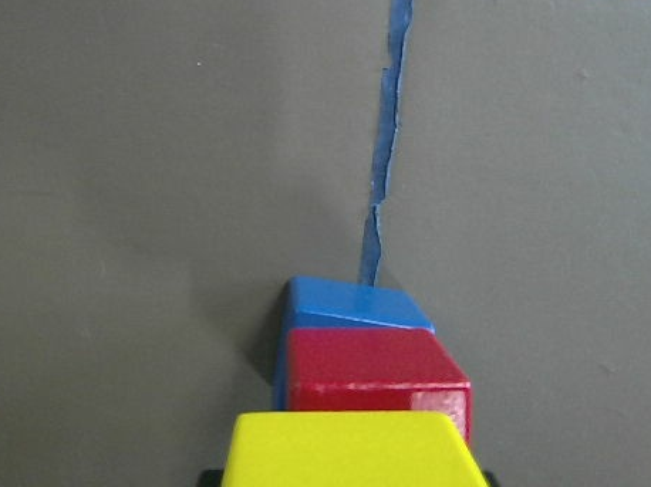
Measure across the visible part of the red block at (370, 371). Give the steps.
Physical span ≈ 5.1 cm
Endpoints: (289, 358), (470, 389)
Span in the image = √((470 - 289)² + (389 - 358)²) = 184 px
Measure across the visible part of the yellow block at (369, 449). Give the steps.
Physical span ≈ 4.9 cm
Endpoints: (230, 449), (468, 449)
Span in the image = 468 - 230 = 238 px
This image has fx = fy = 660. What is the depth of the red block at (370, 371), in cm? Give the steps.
Depth = focal length × physical span / span in the image = 660 × 5.1 / 184 = 18.3 cm
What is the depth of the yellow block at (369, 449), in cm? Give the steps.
Depth = focal length × physical span / span in the image = 660 × 4.9 / 238 = 13.6 cm
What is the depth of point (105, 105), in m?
0.27
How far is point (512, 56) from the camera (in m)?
0.28
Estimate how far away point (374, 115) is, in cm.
27.6
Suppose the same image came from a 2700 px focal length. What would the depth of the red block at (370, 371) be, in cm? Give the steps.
Depth = focal length × physical span / span in the image = 2700 × 5.1 / 184 = 74.8 cm
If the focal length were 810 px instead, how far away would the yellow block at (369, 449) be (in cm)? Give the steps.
Depth = focal length × physical span / span in the image = 810 × 4.9 / 238 = 16.7 cm
